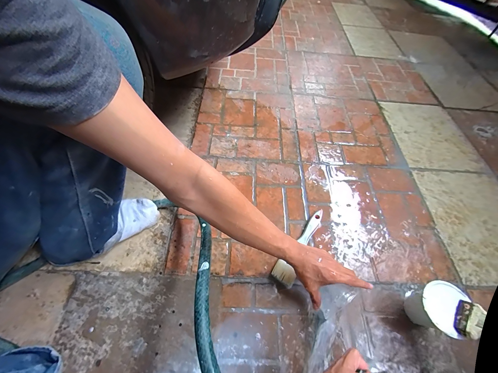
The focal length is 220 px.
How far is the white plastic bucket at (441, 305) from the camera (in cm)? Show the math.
Edges: (407, 292), (462, 338)
Physical span ≈ 14.0 cm
Span in the image = √((462 - 407)² + (338 - 292)²) = 72 px
Distance = focal length · physical span / span in the image = 220 · 14.0 / 72 = 42.8 cm
